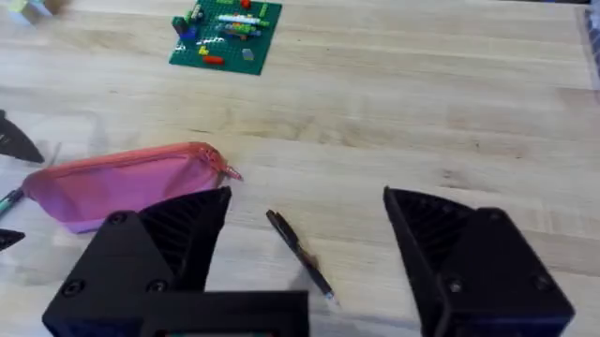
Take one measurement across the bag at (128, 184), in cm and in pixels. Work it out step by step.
Actual span ≈ 22.8 cm
Edge pixels: (41, 205), (225, 161)
Span in pixels = √((225 − 41)² + (205 − 161)²) = 189 px
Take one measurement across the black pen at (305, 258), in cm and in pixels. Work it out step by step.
Actual span ≈ 13.9 cm
Edge pixels: (269, 209), (336, 300)
Span in pixels = √((336 − 269)² + (300 − 209)²) = 113 px
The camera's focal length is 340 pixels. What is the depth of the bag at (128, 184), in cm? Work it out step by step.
Depth = focal length × actual span / span in pixels = 340 × 22.8 / 189 = 41.0 cm
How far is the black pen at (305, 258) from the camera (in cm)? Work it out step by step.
Depth = focal length × actual span / span in pixels = 340 × 13.9 / 113 = 41.8 cm
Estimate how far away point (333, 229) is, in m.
0.444
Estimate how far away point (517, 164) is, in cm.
46.3
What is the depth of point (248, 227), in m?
0.452
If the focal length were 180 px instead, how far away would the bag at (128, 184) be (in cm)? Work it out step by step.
Depth = focal length × actual span / span in pixels = 180 × 22.8 / 189 = 21.7 cm
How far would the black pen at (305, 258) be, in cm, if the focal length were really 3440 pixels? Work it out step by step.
Depth = focal length × actual span / span in pixels = 3440 × 13.9 / 113 = 423.2 cm
